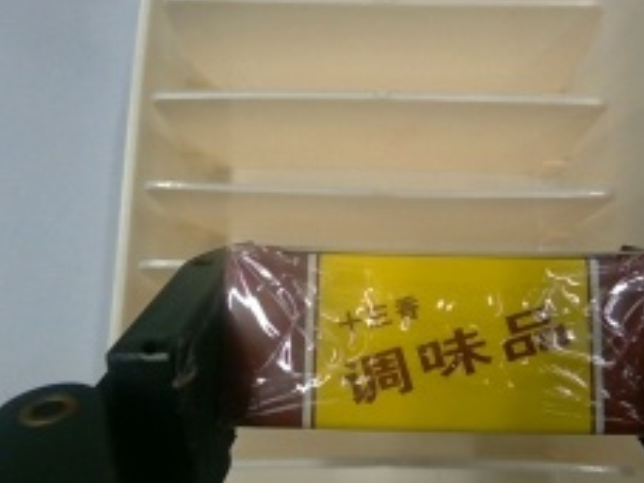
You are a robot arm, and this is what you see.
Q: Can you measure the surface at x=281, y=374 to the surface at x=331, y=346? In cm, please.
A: Close to 0.7 centimetres.
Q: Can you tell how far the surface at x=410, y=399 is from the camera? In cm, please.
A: Depth: 7.4 centimetres.
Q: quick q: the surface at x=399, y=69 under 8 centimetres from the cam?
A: No.
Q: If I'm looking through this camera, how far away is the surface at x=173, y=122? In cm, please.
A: I'd estimate 18.2 centimetres.
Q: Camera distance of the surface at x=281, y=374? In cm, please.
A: About 7.5 centimetres from the camera.
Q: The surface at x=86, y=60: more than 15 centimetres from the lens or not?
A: Yes.
